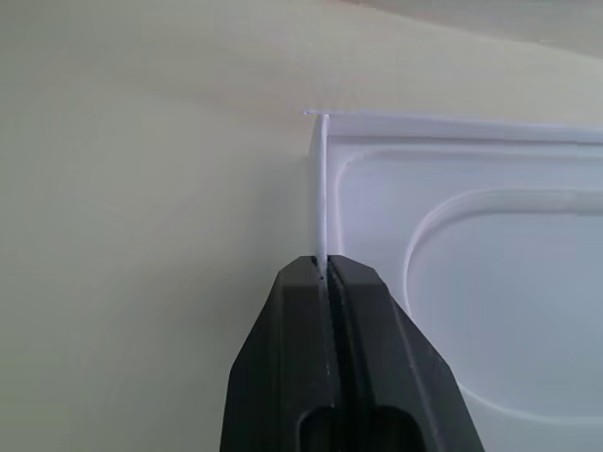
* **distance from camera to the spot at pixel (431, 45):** 180 millimeters
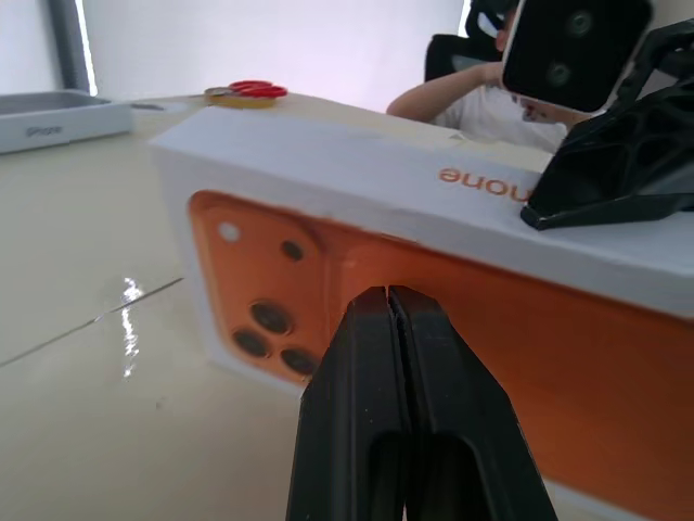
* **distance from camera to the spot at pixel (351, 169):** 109 millimeters
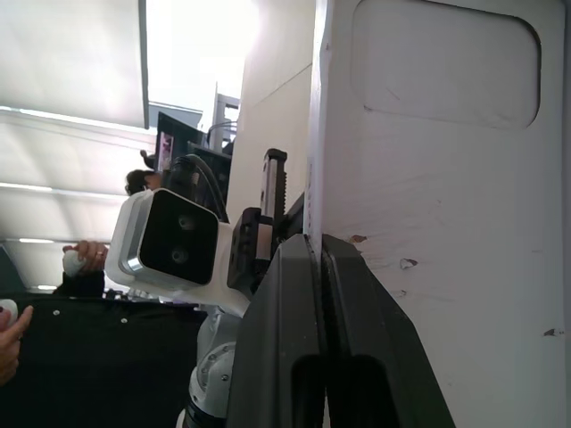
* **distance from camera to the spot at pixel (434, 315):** 115 millimeters
